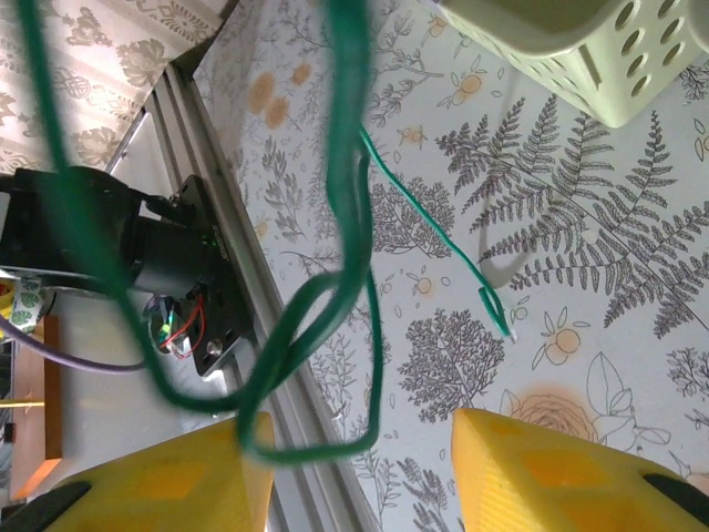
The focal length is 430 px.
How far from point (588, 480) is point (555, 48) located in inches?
5.01

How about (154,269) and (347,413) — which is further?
(154,269)

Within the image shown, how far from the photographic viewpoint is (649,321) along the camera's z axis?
176 millimetres

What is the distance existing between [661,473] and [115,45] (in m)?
0.638

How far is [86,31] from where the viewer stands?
493 millimetres

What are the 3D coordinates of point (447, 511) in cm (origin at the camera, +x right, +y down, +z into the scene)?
(4.5, 12.3, 21.5)

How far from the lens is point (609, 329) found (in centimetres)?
18.5

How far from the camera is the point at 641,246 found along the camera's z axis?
183 mm

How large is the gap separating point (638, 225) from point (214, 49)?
1.517ft

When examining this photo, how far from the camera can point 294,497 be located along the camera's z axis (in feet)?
0.920

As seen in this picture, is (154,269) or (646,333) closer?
(646,333)

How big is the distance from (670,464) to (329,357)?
0.184m

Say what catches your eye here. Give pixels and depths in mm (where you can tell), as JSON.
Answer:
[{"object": "green cable", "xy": [346, 211]}, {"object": "yellow basket", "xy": [576, 55], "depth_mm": 141}]

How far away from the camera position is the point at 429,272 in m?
0.248

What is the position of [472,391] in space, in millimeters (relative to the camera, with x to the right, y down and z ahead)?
(58, 64, 218)

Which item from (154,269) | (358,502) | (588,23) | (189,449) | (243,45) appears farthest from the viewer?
(243,45)

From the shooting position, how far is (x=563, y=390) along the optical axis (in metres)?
0.192

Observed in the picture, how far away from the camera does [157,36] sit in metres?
0.527
